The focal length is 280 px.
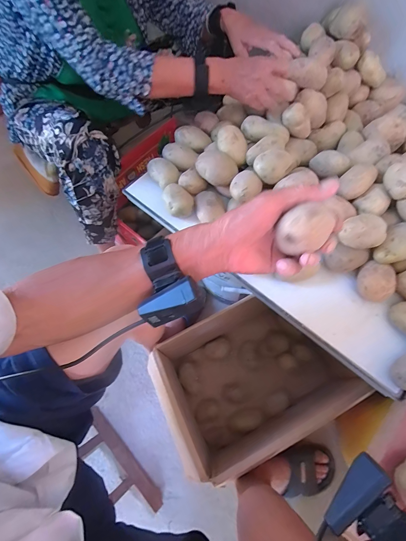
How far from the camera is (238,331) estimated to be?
819 mm

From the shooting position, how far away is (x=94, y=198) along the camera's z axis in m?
0.591

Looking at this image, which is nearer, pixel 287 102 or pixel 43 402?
pixel 43 402

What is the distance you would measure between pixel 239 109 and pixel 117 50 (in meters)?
0.255

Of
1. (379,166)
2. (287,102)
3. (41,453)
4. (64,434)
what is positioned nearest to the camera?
(41,453)

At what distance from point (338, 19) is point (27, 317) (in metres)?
0.771

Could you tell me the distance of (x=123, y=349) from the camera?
0.827 metres

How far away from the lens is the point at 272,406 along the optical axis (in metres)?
0.725

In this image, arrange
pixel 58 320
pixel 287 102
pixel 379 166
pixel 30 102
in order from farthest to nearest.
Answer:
1. pixel 30 102
2. pixel 287 102
3. pixel 379 166
4. pixel 58 320

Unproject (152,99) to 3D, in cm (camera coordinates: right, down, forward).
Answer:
(-9.5, -32.2, 52.3)

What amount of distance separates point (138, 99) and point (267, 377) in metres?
0.708

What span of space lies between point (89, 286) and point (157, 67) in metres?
0.404

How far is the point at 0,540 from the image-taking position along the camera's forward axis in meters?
0.297

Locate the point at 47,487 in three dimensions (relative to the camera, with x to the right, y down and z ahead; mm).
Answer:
(-202, 283, 362)

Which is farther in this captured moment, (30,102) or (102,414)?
(102,414)

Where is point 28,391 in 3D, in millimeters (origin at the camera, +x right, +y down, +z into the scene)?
(-228, 158, 361)

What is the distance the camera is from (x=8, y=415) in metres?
0.357

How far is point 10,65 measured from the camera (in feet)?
1.929

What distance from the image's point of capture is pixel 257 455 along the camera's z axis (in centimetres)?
50.4

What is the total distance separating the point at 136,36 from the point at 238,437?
100.3 centimetres

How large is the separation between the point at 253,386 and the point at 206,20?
2.858 feet

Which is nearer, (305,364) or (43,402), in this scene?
(43,402)

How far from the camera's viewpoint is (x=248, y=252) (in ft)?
1.012
